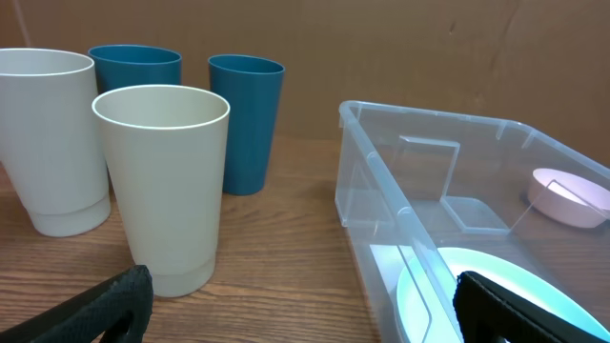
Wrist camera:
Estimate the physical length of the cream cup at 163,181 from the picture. 7.0 in
